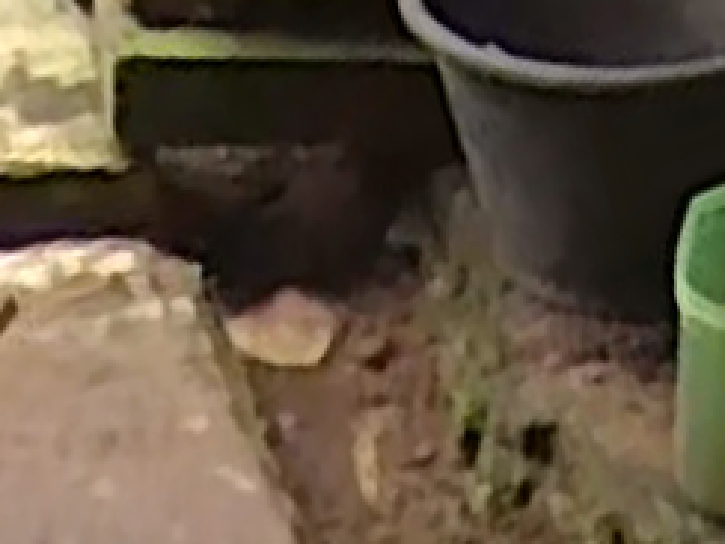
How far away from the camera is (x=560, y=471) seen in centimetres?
150.2

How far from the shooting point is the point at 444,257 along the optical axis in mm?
1754

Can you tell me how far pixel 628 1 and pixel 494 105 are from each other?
0.169m

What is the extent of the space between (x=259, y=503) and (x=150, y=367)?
15.6cm

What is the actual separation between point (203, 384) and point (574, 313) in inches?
10.60

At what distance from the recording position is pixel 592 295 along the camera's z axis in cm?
157.4

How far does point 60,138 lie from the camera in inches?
68.33

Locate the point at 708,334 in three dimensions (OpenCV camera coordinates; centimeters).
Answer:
(20.2, 3.6, 133.4)

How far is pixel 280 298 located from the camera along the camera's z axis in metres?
1.798

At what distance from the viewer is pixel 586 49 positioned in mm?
1613

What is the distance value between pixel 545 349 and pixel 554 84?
187mm

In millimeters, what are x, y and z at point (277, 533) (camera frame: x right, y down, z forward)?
(-49, 151, 1330)

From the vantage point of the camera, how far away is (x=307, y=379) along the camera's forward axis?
1.681 m

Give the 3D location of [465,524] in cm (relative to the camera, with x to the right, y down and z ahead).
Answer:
(6.9, 17.1, 155.0)

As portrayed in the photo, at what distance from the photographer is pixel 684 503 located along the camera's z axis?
1388mm

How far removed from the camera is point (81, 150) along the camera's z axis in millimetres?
1729

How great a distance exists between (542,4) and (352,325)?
318mm

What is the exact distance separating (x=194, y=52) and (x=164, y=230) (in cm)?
13.9
